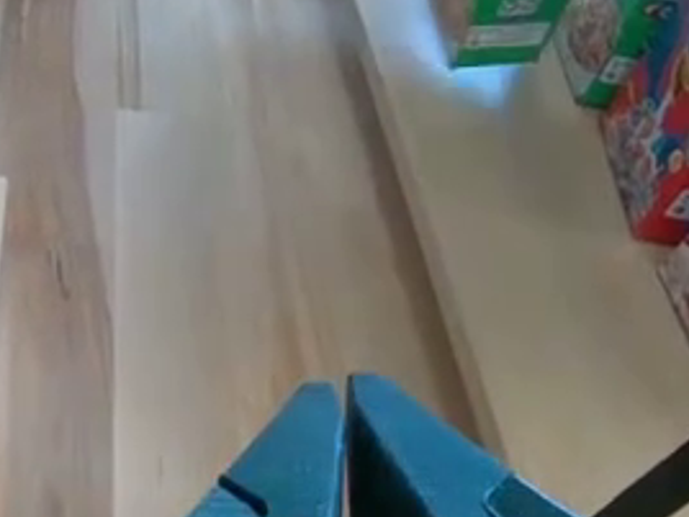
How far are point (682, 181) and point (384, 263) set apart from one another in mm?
119

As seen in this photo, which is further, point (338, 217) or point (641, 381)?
point (338, 217)

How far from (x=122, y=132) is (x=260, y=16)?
0.126 metres

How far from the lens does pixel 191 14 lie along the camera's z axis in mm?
440

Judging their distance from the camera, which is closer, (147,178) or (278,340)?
(278,340)

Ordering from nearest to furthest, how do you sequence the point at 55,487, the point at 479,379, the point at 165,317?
the point at 55,487 → the point at 479,379 → the point at 165,317

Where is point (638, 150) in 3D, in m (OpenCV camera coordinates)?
(0.117, -0.043, 0.346)

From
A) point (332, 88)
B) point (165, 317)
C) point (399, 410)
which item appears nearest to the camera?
point (399, 410)

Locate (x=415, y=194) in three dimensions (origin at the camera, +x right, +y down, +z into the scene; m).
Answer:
(0.027, -0.025, 0.333)

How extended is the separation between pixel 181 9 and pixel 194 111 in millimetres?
83

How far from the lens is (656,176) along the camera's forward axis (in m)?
0.330

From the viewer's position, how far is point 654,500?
193 mm

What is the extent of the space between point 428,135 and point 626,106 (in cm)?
8.4

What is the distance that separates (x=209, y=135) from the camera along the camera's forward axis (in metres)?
0.384

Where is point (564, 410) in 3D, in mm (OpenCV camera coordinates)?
(70, 49, 278)

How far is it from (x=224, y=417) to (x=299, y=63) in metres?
0.216

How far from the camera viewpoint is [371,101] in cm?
43.1

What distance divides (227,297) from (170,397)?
0.051 metres

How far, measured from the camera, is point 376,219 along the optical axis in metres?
0.377

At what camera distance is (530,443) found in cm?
26.6

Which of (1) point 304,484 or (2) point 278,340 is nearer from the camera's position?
(1) point 304,484

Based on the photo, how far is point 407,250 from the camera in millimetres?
369

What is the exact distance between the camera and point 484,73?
0.394 meters
